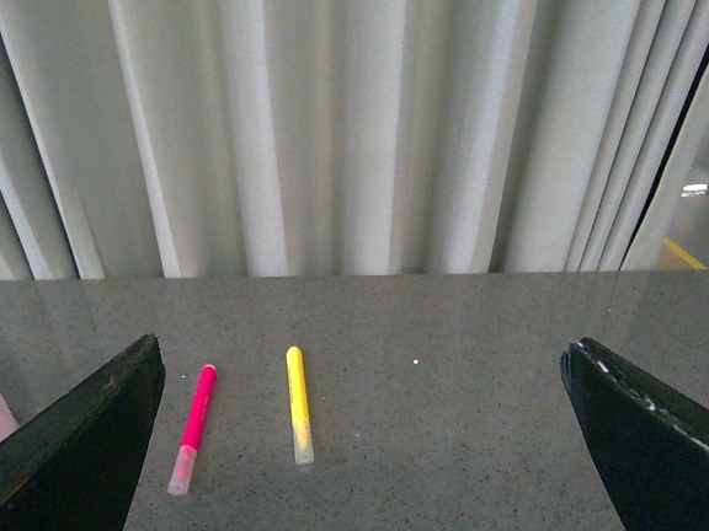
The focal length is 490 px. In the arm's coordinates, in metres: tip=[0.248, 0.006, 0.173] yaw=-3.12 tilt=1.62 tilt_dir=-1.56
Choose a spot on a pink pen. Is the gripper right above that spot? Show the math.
Pink pen: pixel (193, 433)
Where the gripper would land: below the picture
Gap right in the picture ≈ -0.120 m
Gap up in the picture ≈ 0.222 m
Picture right, in the arm's axes = (cos(yaw), sin(yaw)) = (cos(-3.12), sin(-3.12)) = (-1.000, -0.022)
Picture up, in the arm's axes = (-sin(yaw), cos(yaw)) = (0.022, -1.000)
Move = gap right * picture right + gap up * picture up = -0.120 * (-1.000, -0.022) + 0.222 * (0.022, -1.000) = (0.125, -0.219) m
Goal = tip + move = (0.248, 0.006) + (0.125, -0.219) = (0.373, -0.213) m
Distance to move = sqrt(0.125^2 + (-0.219)^2) = 0.252 m
Lined up (within 0.02 m)? 0.252 >= 0.02, so no
